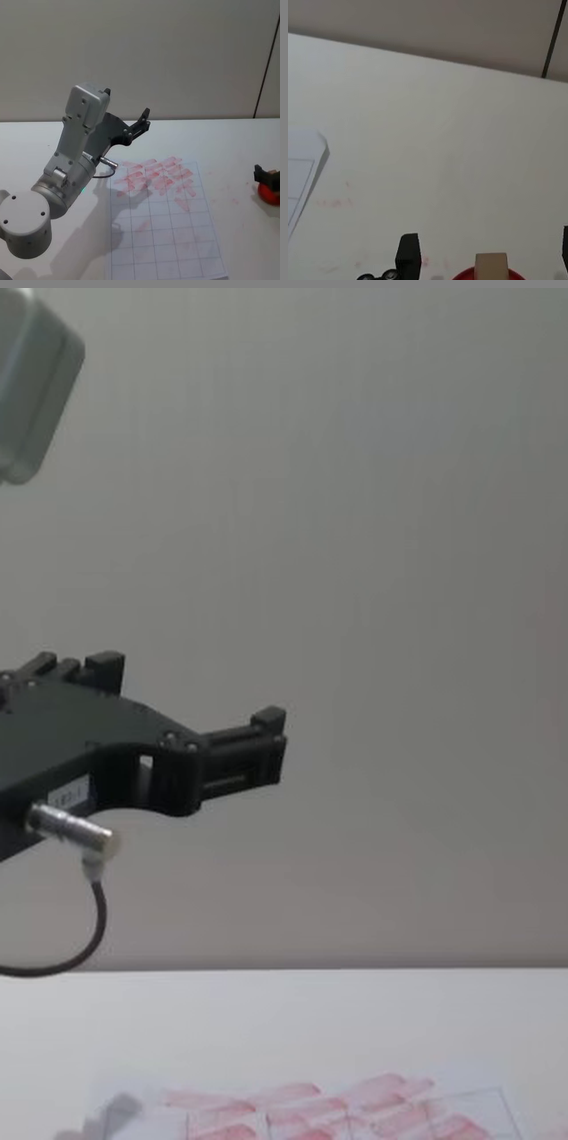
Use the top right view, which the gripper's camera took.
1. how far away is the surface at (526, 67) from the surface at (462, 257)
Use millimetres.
197
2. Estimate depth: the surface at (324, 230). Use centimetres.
25.3
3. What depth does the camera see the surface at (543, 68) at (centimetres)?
33.2
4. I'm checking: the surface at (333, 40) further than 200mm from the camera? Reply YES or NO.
YES.
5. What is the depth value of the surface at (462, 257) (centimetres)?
23.5
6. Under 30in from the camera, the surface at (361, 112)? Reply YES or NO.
YES.
